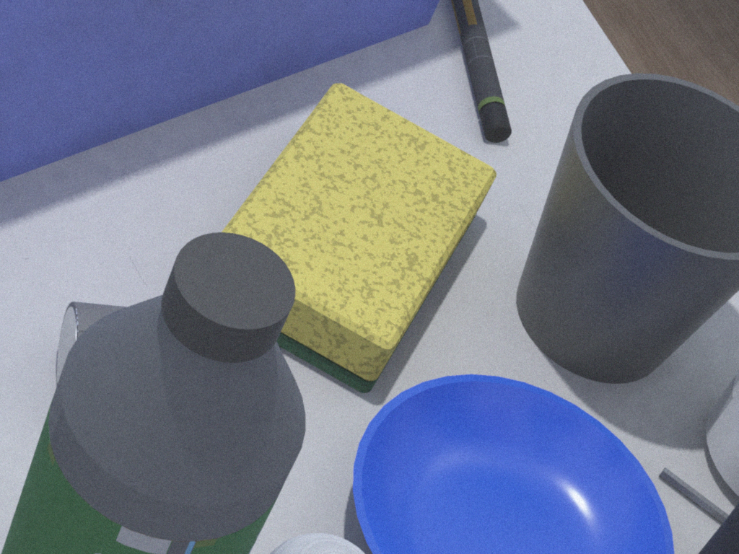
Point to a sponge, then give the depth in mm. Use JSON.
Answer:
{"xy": [361, 229], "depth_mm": 677}

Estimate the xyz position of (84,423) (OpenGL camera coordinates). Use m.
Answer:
(-0.070, -0.036, -0.476)

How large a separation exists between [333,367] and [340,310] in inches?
0.94

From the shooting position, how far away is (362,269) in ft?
2.18

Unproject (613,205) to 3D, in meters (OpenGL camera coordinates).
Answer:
(0.081, 0.024, -0.637)

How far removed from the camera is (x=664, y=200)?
720mm

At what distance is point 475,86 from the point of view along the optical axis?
0.78 meters

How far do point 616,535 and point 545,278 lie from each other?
0.10 metres

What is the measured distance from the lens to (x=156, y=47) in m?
0.68

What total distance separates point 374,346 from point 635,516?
105 mm

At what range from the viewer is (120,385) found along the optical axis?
47.2cm

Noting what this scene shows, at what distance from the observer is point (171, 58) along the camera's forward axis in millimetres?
691

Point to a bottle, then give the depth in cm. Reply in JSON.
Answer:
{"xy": [171, 416], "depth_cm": 46.8}

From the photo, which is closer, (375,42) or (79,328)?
(79,328)

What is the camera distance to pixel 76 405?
0.48 m

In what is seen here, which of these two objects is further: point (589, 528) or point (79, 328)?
point (589, 528)

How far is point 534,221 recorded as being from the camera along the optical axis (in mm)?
750

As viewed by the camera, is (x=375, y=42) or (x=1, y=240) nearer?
(x=1, y=240)

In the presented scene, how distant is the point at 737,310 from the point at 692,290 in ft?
0.35
